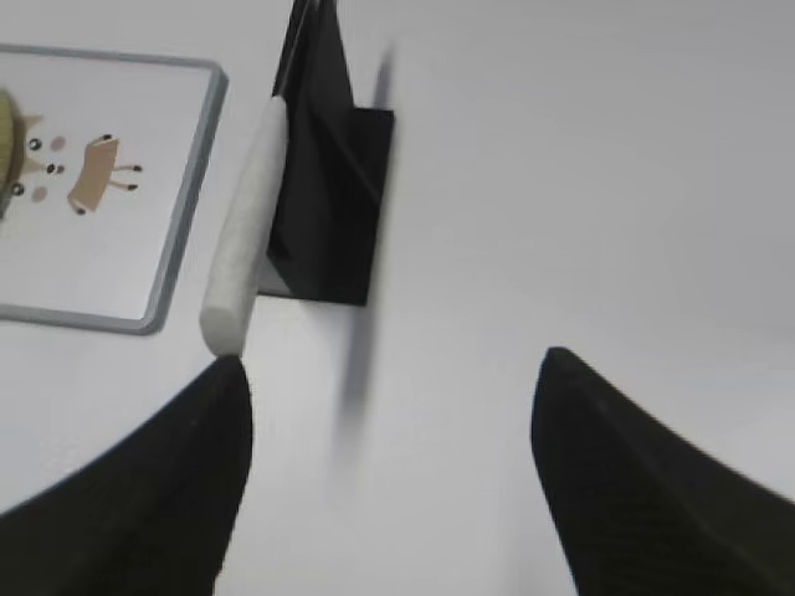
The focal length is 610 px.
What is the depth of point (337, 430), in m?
0.373
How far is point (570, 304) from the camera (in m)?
0.392
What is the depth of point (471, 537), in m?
0.349
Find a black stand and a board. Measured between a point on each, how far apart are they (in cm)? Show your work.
Black stand: pixel (324, 230), depth ≈ 38.3 cm
Board: pixel (108, 139), depth ≈ 44.6 cm
Difference across the image ≈ 17.9 cm
Depth difference = 44.6 - 38.3 = 6.3 cm
Straight-line distance = √(difference across the image² + depth difference²) = √(17.9² + 6.3²) = 19.0 cm
